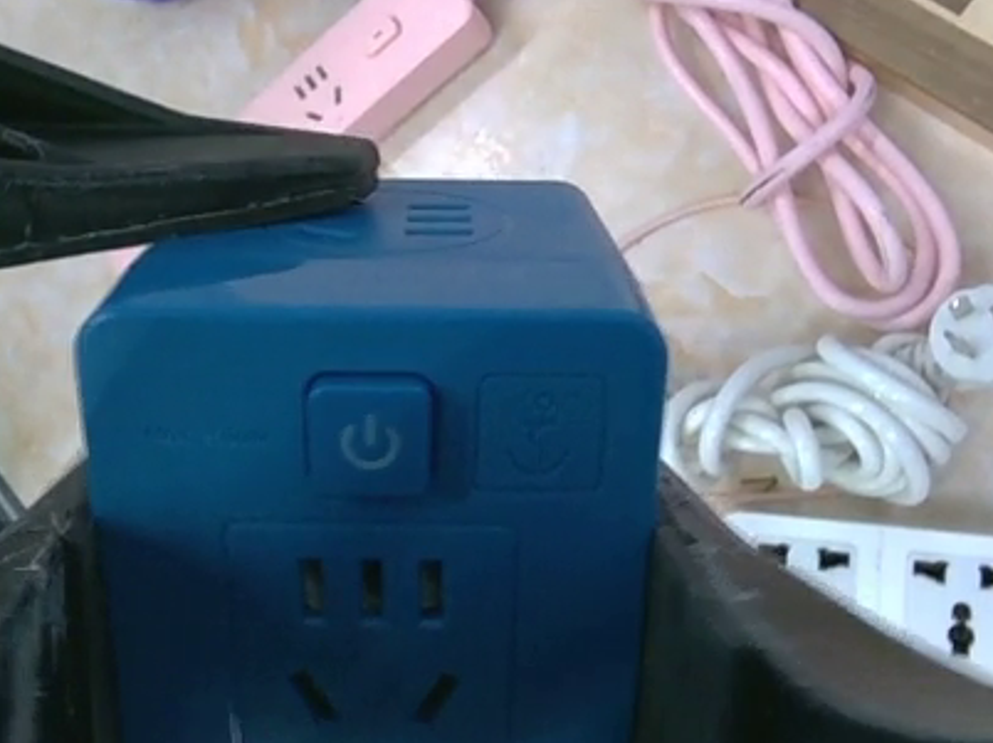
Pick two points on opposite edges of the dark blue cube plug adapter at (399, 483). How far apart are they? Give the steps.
Actual span ≈ 5.7 cm
Endpoints: (90, 479), (656, 487)
Apparent span = sqrt((656 - 90)^2 + (487 - 479)^2) = 566 px
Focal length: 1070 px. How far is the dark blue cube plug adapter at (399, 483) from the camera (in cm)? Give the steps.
Depth = focal length * actual span / apparent span = 1070 * 5.7 / 566 = 10.8 cm
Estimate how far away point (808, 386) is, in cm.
35.9
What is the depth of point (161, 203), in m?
0.12
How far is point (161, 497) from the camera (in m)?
0.11
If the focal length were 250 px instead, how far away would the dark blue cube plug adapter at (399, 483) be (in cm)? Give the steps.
Depth = focal length * actual span / apparent span = 250 * 5.7 / 566 = 2.5 cm
